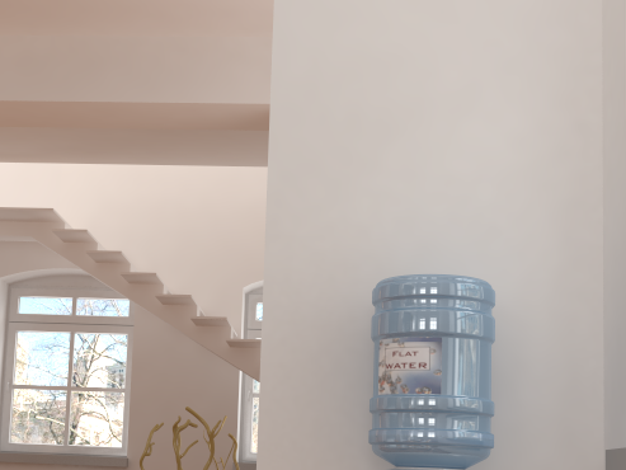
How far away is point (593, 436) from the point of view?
3.68m

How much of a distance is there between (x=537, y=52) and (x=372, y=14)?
0.58 metres

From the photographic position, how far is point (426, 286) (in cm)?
335

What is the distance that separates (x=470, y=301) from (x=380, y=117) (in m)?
0.84

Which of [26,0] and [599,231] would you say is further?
[26,0]

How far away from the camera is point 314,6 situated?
4.01 m

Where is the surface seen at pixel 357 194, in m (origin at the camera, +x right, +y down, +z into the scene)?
(0.15, -0.13, 3.86)

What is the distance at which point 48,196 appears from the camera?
34.4 ft

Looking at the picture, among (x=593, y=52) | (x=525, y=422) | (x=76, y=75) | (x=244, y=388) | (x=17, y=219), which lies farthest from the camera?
(x=244, y=388)

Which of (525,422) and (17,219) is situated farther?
(17,219)

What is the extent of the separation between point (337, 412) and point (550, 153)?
1.13 metres

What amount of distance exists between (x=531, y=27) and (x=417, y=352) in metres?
1.31

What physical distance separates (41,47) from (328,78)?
316 cm

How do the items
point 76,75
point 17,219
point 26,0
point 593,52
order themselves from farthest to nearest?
point 17,219
point 76,75
point 26,0
point 593,52

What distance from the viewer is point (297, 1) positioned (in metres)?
4.02

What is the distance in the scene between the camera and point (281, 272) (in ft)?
12.5

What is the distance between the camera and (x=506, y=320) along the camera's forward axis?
3.77 metres

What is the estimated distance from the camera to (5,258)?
34.0 feet

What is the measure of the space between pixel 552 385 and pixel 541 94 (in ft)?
3.24

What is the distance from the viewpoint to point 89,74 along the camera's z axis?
21.5 feet

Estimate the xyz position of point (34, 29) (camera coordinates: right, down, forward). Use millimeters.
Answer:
(-1615, -1189, 6539)

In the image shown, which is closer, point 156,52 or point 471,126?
point 471,126

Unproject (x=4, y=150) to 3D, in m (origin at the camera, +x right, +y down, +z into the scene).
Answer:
(-2.48, -0.68, 8.96)
